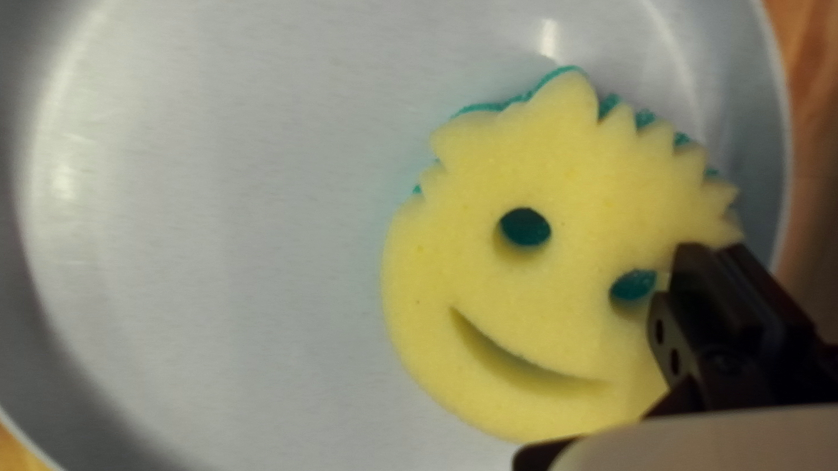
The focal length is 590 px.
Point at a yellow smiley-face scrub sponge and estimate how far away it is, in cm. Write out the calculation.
Pixel: (475, 256)
Endpoints: (469, 424), (626, 105)
Apparent size = √((626 − 469)² + (424 − 105)²) = 356 px
Physical size ≈ 9.6 cm
Depth = focal length × physical size ÷ apparent size = 590 × 9.6 ÷ 356 = 15.9 cm
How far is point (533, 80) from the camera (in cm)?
17.7
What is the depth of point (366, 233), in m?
0.192
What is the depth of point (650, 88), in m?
0.184
